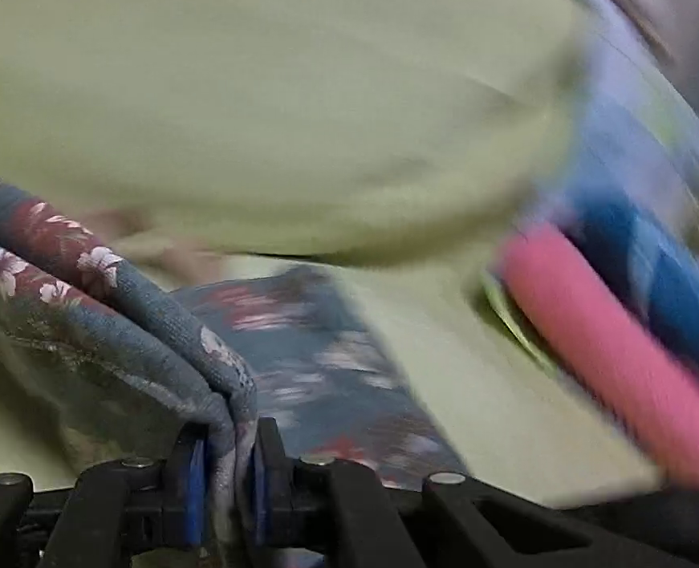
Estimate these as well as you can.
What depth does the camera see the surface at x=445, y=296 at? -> 26.9 in
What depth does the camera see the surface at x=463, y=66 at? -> 22.6 in
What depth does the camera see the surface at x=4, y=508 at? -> 2.8 in
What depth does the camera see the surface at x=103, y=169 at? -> 17.2 in
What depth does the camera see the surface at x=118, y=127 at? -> 16.8 in
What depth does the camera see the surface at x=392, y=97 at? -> 21.6 in
